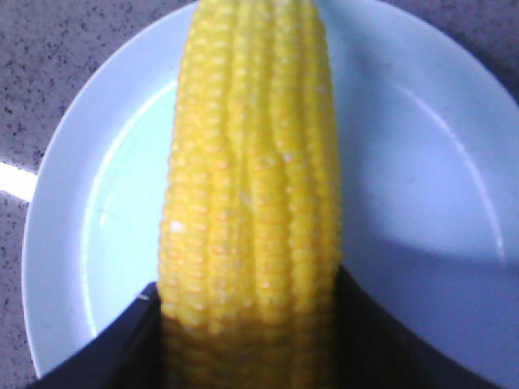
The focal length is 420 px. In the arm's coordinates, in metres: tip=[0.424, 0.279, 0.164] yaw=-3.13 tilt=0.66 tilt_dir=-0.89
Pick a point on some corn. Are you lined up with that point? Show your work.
Corn: pixel (249, 240)
Spot straight below the gripper: (253, 311)
Error right in the image: about 0.011 m
Error up in the image: about 0.018 m
Image right, in the arm's axes = (cos(yaw), sin(yaw)) = (cos(-3.13), sin(-3.13)) = (-1.000, -0.012)
Image up, in the arm's axes = (-sin(yaw), cos(yaw)) = (0.012, -1.000)
Move = error right * image right + error up * image up = 0.011 * (-1.000, -0.012) + 0.018 * (0.012, -1.000) = (-0.011, -0.018) m
Target = tip + move = (0.424, 0.279) + (-0.011, -0.018) = (0.413, 0.261) m
Distance to move = sqrt((-0.011)^2 + (-0.018)^2) = 0.021 m
Lined up (within 0.02 m)? 0.021 >= 0.02, so no
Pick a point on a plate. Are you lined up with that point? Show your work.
Plate: pixel (428, 122)
Spot straight below the gripper: (253, 311)
Error right in the image: about 0.048 m
Error up in the image: about 0.052 m
Image right, in the arm's axes = (cos(yaw), sin(yaw)) = (cos(-3.13), sin(-3.13)) = (-1.000, -0.012)
Image up, in the arm's axes = (-sin(yaw), cos(yaw)) = (0.012, -1.000)
Move = error right * image right + error up * image up = 0.048 * (-1.000, -0.012) + 0.052 * (0.012, -1.000) = (-0.047, -0.053) m
Target = tip + move = (0.424, 0.279) + (-0.047, -0.053) = (0.377, 0.226) m
Distance to move = sqrt((-0.047)^2 + (-0.053)^2) = 0.071 m
Lined up (within 0.02 m)? 0.071 >= 0.02, so no
